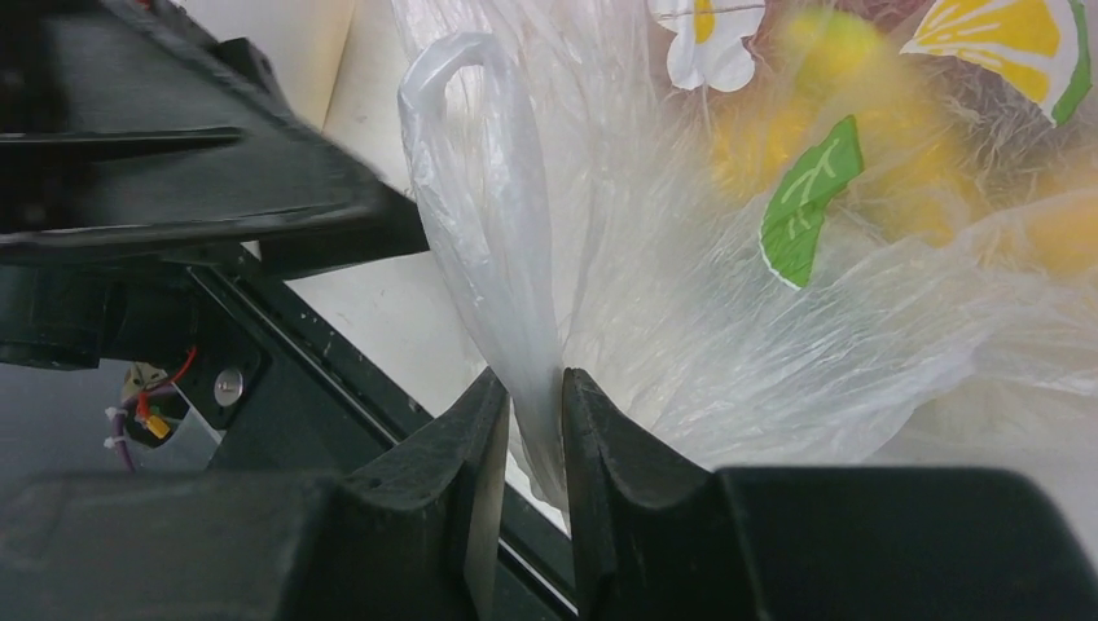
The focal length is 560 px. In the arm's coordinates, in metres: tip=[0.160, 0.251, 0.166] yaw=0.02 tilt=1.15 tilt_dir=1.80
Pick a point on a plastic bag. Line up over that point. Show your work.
Plastic bag: pixel (768, 371)
Going straight down, the gripper lands at: (533, 378)
Offset right in the picture ≈ 0.051 m
Offset up in the picture ≈ 0.016 m
Picture right, in the arm's axes = (cos(yaw), sin(yaw)) = (cos(0.02), sin(0.02)) = (1.000, 0.020)
Picture up, in the arm's axes = (-sin(yaw), cos(yaw)) = (-0.020, 1.000)
Move = offset right × picture right + offset up × picture up = 0.051 × (1.000, 0.020) + 0.016 × (-0.020, 1.000) = (0.051, 0.017) m
Target = tip + move = (0.160, 0.251) + (0.051, 0.017) = (0.211, 0.268) m
Length of the move = √(0.051² + 0.017²) = 0.054 m
Lined up before the move (within 0.02 m)? 0.054 ≥ 0.02, so no
